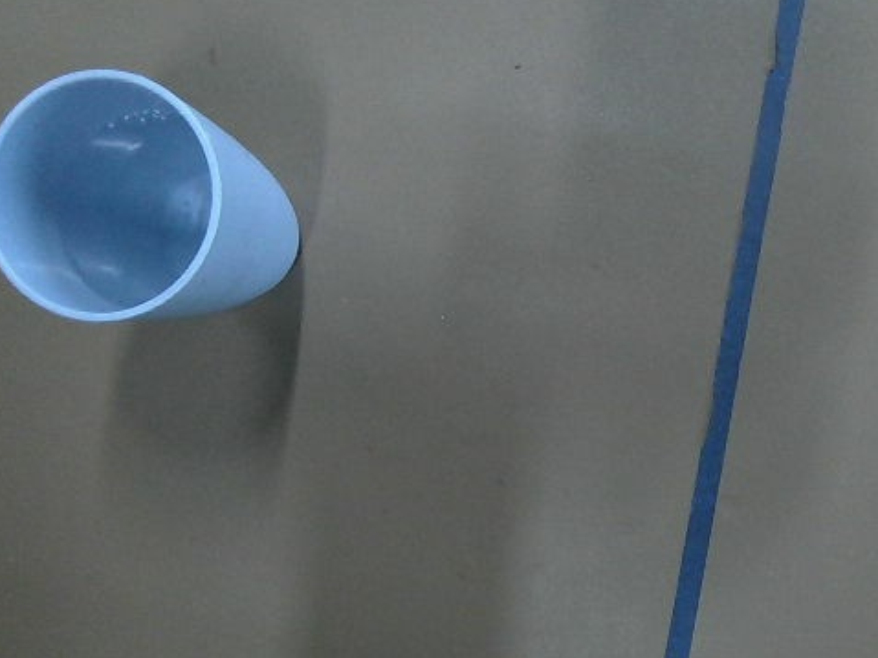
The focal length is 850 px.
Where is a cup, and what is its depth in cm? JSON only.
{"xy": [127, 211], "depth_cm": 32.5}
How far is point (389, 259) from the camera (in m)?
0.363
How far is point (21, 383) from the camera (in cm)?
37.3
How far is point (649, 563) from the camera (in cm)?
35.6
